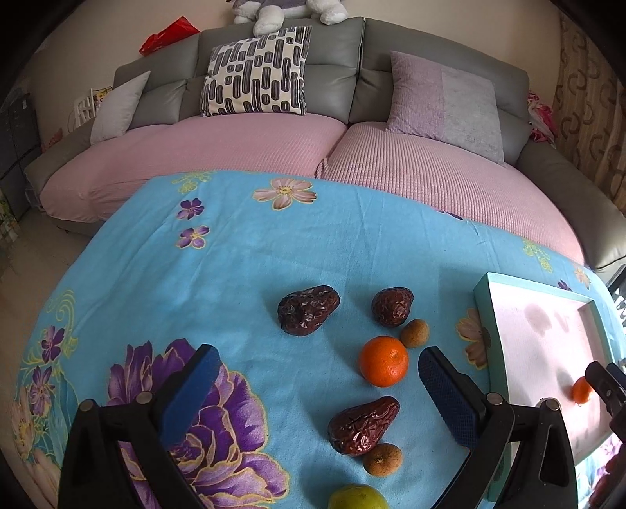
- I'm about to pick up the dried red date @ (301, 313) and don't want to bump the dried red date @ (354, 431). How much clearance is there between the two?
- Roughly 64 mm
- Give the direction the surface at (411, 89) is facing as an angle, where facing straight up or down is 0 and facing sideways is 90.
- Roughly 49°
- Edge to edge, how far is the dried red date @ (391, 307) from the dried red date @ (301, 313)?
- Roughly 28 mm
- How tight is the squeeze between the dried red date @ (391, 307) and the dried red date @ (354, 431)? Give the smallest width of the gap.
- Roughly 61 mm
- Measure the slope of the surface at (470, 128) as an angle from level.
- Roughly 59°
